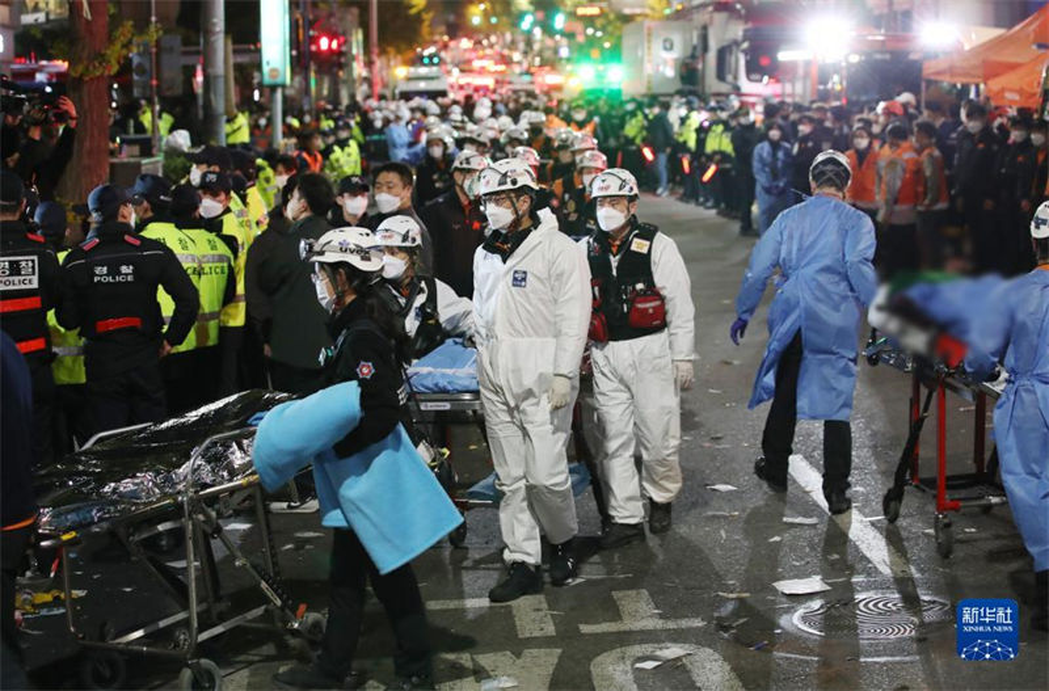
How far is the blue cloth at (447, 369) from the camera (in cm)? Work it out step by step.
Edge pixels: (407, 370), (477, 369)
Physical span ≈ 37.8 cm
Span in pixels = √((477 - 407)² + (370 - 369)²) = 70 px
Focal length ≈ 1460 px
Depth = focal length × physical span / span in pixels = 1460 × 37.8 / 70 = 788.4 cm
